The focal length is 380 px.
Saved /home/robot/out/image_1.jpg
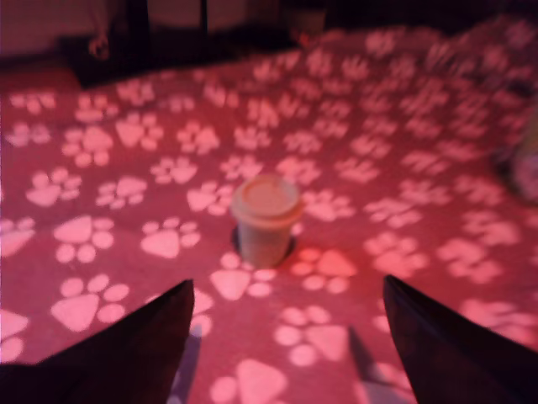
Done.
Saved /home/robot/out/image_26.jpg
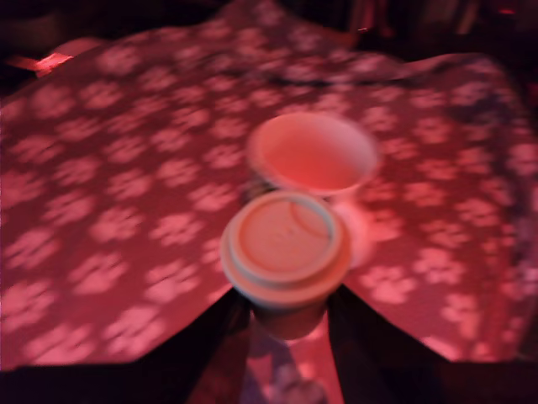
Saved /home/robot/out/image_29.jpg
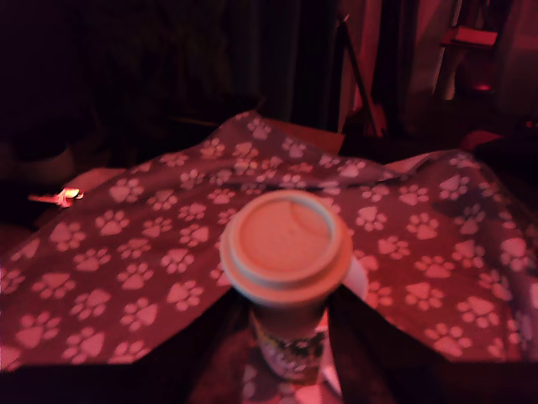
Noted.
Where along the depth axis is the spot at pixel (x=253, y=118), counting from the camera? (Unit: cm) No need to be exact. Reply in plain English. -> Approximately 51 cm.
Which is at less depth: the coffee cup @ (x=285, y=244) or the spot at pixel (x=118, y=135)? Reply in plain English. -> Closer: the coffee cup @ (x=285, y=244)
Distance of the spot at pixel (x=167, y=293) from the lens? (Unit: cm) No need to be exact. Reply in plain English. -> 35 cm, roughly.
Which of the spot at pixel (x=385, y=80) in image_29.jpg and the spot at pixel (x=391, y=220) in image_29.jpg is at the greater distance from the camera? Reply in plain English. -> Looks like the spot at pixel (x=385, y=80) in image_29.jpg.
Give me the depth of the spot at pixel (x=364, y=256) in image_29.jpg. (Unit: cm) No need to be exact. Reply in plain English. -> That's 38 cm.
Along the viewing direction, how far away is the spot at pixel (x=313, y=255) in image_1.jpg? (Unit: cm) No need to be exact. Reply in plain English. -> 21 cm or so.
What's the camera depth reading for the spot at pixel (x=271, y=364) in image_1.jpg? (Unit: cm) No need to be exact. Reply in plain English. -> 16 cm.
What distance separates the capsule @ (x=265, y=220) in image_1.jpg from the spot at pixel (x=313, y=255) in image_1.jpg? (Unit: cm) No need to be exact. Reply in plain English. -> Around 5 cm, point to point.
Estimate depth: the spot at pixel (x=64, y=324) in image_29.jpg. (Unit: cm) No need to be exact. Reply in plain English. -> 33 cm.
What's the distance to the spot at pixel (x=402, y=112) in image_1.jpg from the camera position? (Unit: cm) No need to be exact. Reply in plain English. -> About 37 cm from the camera.
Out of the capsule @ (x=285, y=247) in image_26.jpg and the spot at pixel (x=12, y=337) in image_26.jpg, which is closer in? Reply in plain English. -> The capsule @ (x=285, y=247) in image_26.jpg is the nearer one.
